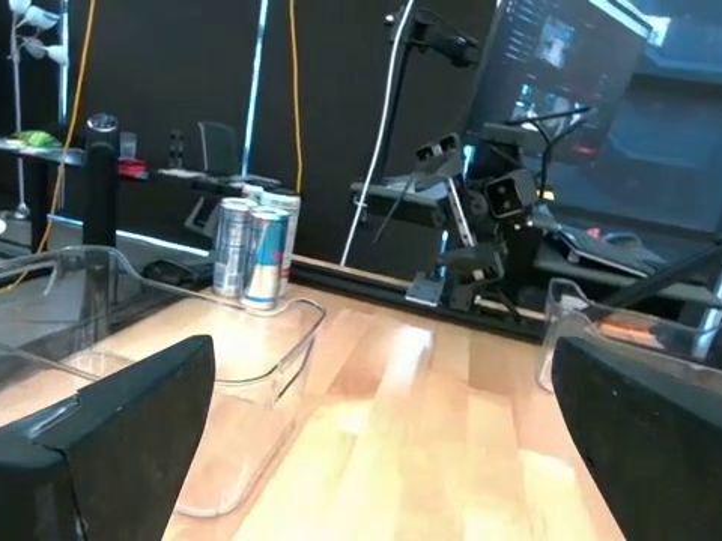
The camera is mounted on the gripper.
| the point at (250,374) camera depth (meters) | 0.5 |
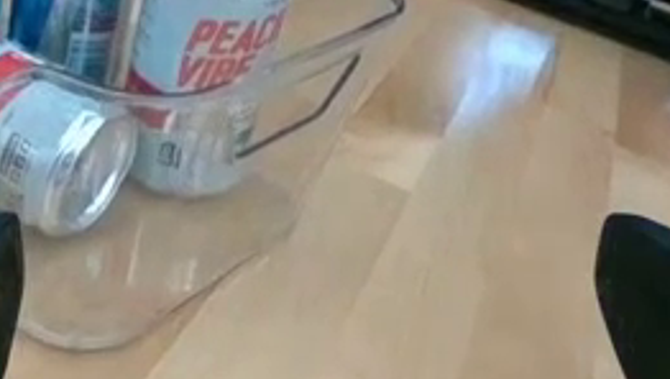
| the point at (323,134) camera depth (meters) | 0.4 |
